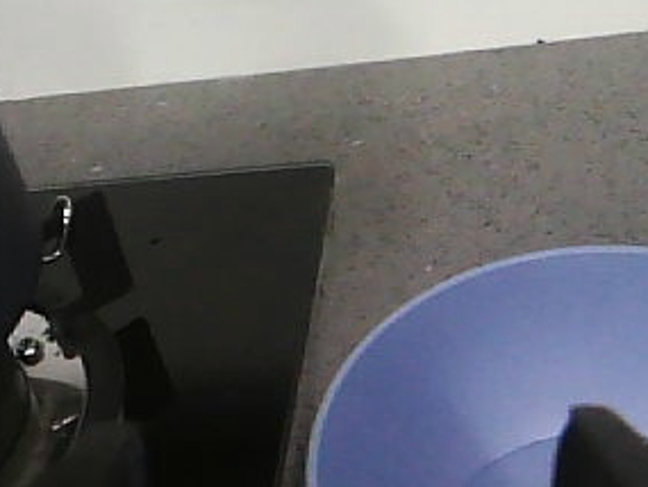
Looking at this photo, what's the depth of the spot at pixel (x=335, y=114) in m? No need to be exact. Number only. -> 0.57
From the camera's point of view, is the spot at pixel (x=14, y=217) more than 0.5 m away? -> Nope
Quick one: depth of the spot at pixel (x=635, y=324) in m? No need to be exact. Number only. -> 0.35
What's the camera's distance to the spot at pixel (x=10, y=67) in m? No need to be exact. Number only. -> 0.63
